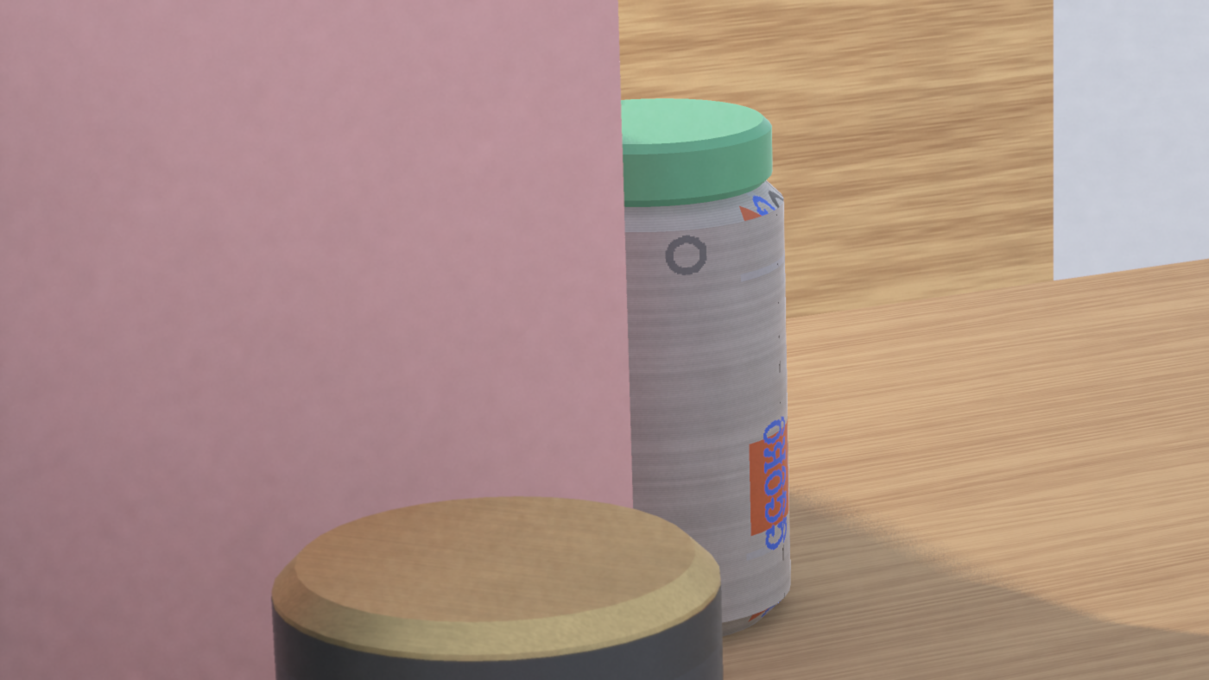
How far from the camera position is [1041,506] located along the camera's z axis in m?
0.987

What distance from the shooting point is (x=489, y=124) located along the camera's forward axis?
69.4cm

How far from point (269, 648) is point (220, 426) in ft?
0.149

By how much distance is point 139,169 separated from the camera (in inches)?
26.02

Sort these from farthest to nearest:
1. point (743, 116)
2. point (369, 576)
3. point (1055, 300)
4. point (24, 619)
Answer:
point (1055, 300) > point (743, 116) > point (24, 619) > point (369, 576)

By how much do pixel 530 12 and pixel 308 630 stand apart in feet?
0.510

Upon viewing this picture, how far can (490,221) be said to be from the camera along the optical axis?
2.290 feet

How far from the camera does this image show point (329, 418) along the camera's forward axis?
0.690m

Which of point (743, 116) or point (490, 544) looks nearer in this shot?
point (490, 544)

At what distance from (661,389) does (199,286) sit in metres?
0.215

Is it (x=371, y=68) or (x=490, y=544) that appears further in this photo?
(x=371, y=68)

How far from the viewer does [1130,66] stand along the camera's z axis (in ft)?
17.592

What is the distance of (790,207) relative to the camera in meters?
1.496

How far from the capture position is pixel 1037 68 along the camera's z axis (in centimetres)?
152.9

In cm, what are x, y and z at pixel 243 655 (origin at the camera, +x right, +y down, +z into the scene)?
(-6.8, 5.9, 69.2)

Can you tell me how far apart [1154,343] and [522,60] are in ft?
1.613

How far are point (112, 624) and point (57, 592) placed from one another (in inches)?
0.51

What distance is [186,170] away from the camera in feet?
2.183

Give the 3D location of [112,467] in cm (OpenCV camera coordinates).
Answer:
(-9.0, 2.3, 67.1)

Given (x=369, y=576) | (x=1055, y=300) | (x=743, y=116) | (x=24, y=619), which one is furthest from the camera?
(x=1055, y=300)

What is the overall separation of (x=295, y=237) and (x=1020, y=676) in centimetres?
25.7

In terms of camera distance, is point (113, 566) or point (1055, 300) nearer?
point (113, 566)

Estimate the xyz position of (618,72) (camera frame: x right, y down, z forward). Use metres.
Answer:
(0.003, -0.051, 0.705)
